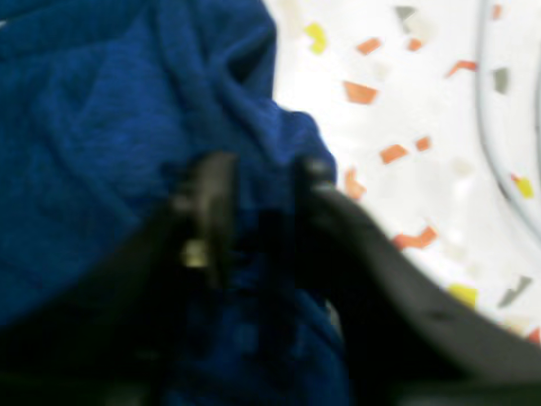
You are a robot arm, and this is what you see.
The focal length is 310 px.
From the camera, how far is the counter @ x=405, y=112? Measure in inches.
Around 4.8 in.
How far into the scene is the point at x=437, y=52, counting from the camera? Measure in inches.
Around 4.7 in.
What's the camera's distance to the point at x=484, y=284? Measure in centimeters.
Around 12.2 cm.
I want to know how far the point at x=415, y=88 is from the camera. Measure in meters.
Around 0.121 m.
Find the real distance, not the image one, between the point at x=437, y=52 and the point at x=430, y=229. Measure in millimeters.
Around 68 mm.
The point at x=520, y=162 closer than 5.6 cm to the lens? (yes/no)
No.
